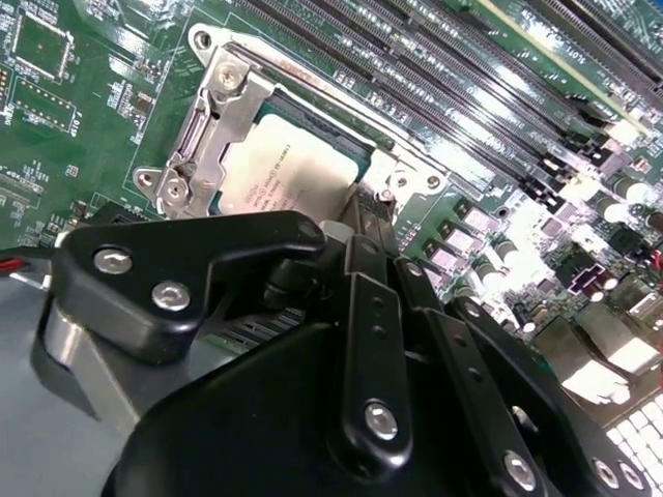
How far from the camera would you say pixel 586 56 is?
0.434 ft

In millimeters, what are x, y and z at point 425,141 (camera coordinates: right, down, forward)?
(34, -38, 147)

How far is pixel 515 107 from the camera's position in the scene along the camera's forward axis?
140 millimetres

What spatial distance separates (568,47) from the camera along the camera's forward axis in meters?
0.13

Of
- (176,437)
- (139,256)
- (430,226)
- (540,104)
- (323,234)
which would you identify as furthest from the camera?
(430,226)

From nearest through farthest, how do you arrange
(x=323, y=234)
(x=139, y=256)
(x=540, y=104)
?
(x=139, y=256) → (x=323, y=234) → (x=540, y=104)

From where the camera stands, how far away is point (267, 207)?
0.15m

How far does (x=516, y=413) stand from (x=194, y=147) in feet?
0.42

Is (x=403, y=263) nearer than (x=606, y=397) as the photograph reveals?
Yes

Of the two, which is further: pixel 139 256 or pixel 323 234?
pixel 323 234

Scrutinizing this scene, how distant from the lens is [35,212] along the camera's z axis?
0.16 meters

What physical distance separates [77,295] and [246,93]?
88 millimetres

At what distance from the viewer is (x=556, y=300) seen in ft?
0.60

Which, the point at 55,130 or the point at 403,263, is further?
the point at 55,130

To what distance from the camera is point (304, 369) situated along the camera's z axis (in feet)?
0.25

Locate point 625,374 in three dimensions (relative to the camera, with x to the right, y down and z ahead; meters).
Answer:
(0.121, 0.053, 0.167)

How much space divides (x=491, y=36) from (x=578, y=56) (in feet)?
0.10

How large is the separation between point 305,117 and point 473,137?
6.0 cm

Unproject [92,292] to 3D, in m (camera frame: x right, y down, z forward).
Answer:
(-0.040, 0.008, 0.068)

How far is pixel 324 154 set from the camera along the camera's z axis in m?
0.14

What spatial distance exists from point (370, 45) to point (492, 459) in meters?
0.12

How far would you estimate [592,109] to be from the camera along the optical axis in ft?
0.40

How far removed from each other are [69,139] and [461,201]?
14.8 cm
